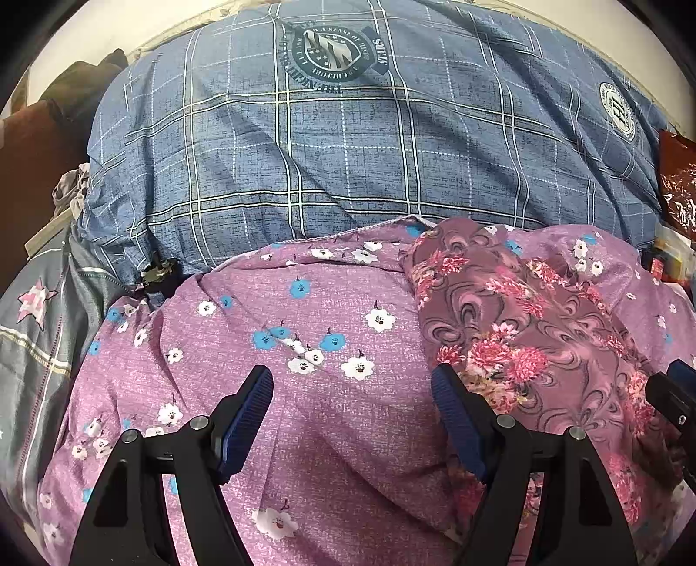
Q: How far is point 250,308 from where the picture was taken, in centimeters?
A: 26.0 cm
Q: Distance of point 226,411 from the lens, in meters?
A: 0.078 m
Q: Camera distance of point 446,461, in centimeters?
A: 13.6 cm
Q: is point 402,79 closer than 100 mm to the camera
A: no
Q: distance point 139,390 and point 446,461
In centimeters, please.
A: 25.8 cm
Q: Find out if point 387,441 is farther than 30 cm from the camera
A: no
